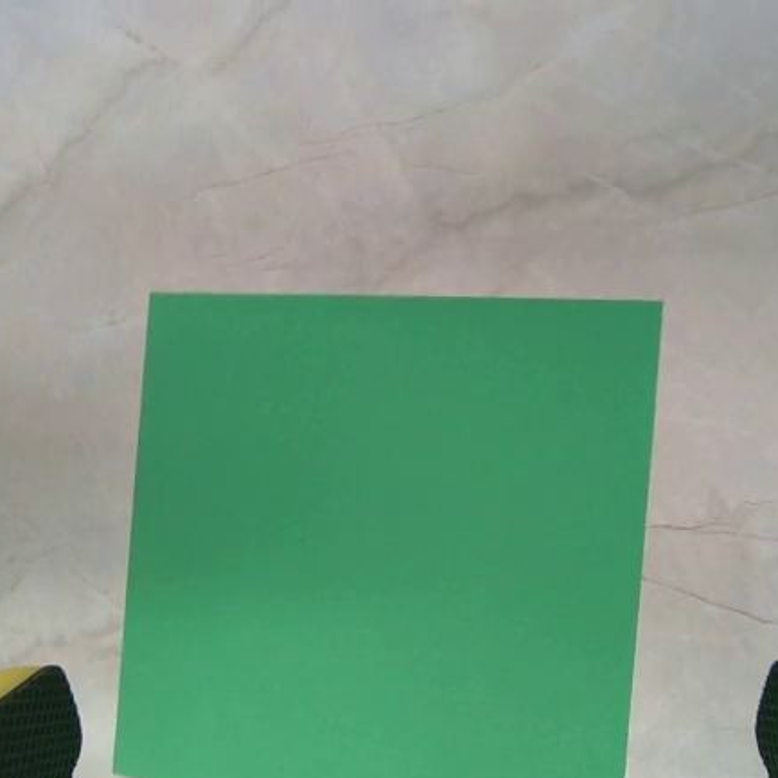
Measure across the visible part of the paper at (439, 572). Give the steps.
True size ~ 18.9 cm
Endpoints: (129, 549), (638, 588)
Size in pixels = sqrt((638 - 129)**2 + (588 - 549)**2) = 510 px
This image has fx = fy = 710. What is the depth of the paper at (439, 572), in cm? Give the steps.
Distance from the camera = focal length * true size / size in pixels = 710 * 18.9 / 510 = 26.3 cm
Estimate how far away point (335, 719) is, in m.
0.248
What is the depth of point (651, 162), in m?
0.221
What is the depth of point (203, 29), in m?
0.272
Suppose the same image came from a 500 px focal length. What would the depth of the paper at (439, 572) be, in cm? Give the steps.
Distance from the camera = focal length * true size / size in pixels = 500 * 18.9 / 510 = 18.5 cm
